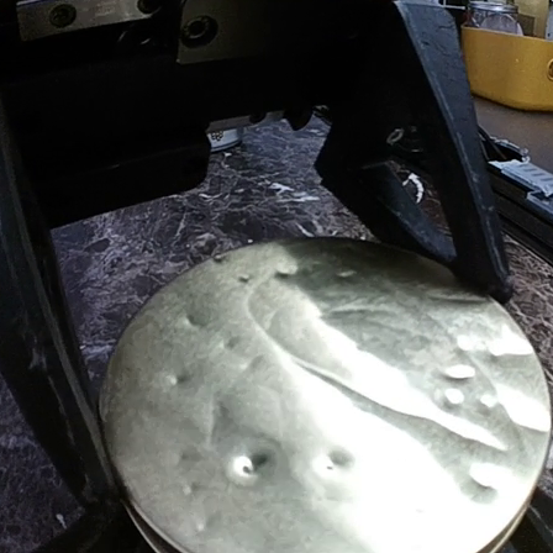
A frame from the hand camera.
How far does the round tan metal lid lie from the point of view of this shot?
[A] 1.0 inches [B] 1.6 inches [C] 2.6 inches
-> C
vertical offset of the round tan metal lid from the tool axis in the tool frame?
[A] down 1.6 inches [B] up 1.6 inches
-> B
How far left or right of the fingertips is the round tan metal lid? I need it in inches.
-> Left 0.1 inches.
